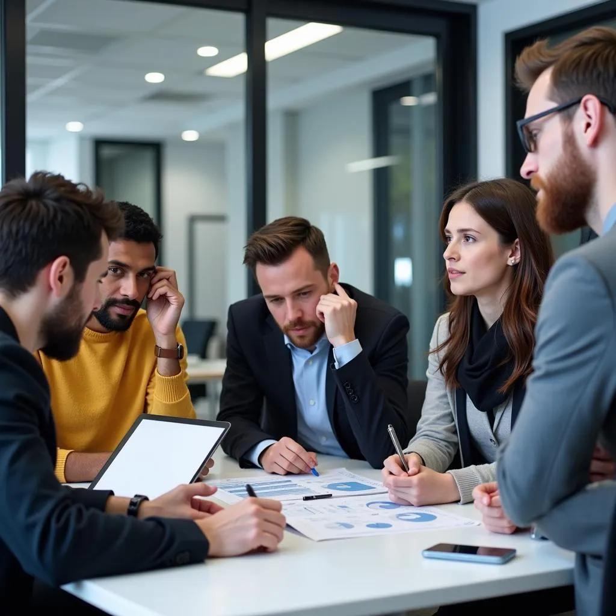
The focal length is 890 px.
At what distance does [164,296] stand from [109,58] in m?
4.47

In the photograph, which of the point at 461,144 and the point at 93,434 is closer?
the point at 93,434

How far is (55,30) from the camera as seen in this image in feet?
19.3

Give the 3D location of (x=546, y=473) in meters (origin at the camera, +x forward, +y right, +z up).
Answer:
(1.37, 0.37, -0.26)

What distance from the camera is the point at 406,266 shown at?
728 centimetres

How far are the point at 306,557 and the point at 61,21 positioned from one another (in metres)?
4.97

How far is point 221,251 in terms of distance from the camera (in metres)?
11.1

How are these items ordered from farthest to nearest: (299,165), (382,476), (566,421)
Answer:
(299,165), (382,476), (566,421)

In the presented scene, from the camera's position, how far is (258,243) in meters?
2.66

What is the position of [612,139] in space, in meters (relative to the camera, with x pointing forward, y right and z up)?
(1.44, 0.49, 0.27)

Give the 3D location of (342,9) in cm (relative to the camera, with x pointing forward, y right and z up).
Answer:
(423, 16, 142)

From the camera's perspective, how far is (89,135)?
397 inches

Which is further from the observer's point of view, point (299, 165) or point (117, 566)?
point (299, 165)

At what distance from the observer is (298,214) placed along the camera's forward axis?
27.4 ft

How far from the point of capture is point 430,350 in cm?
256

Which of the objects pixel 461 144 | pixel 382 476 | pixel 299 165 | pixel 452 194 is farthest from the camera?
pixel 299 165

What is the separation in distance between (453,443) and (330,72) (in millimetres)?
5457

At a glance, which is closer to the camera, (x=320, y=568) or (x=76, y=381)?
(x=320, y=568)

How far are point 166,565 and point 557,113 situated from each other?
3.26 feet

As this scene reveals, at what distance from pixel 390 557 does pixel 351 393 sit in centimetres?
95

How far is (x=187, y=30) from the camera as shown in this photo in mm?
5863

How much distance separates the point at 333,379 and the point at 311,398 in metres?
0.12

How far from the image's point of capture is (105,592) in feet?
4.45
